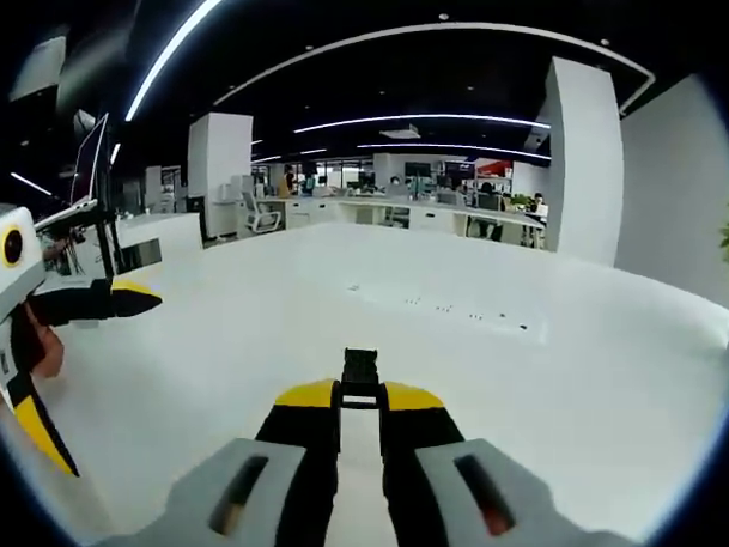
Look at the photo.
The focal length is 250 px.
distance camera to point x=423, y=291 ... 0.363 m
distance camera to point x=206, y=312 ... 0.296 m
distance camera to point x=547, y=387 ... 0.163 m
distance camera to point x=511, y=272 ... 0.450 m
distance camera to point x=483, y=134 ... 4.247 m
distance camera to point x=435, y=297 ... 0.343 m
